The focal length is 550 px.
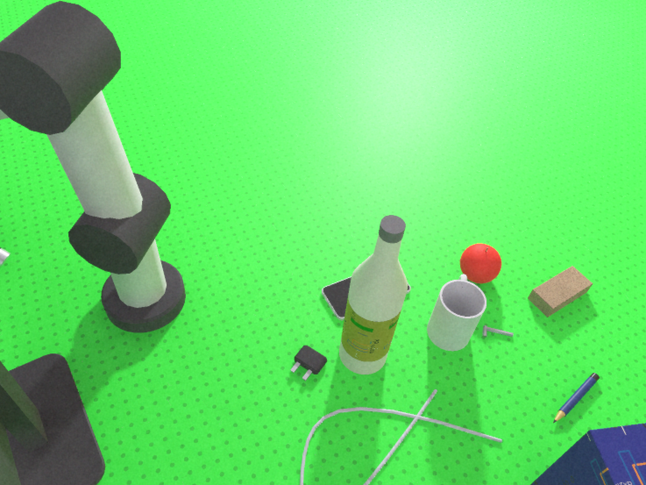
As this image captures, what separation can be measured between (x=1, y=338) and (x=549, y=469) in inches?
31.64

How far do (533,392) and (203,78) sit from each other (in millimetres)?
1001

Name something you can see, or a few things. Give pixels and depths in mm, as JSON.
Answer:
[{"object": "bottle", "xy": [374, 302], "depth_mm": 709}, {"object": "plug", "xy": [308, 361], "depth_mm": 844}, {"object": "box", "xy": [559, 291], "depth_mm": 947}, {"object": "mug", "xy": [451, 324], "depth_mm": 837}]

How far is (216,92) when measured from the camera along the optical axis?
1303mm

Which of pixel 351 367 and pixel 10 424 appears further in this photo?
pixel 351 367

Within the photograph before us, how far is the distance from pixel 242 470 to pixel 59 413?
0.269 meters

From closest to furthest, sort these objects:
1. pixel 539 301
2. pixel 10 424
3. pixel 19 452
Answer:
1. pixel 10 424
2. pixel 19 452
3. pixel 539 301

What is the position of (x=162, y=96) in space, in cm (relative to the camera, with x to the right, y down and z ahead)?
(-37.0, -33.6, 127.8)

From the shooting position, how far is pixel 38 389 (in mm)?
793

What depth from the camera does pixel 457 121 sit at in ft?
4.228

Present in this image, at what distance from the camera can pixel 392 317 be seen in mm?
740

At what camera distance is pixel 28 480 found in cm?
71.4

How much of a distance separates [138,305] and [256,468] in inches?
12.04

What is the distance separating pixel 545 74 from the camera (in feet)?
4.741

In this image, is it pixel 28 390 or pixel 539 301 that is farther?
pixel 539 301

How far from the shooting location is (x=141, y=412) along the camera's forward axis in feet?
2.596

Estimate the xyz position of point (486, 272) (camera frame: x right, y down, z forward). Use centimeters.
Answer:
(27.8, 5.1, 93.7)

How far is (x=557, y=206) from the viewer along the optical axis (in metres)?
1.123
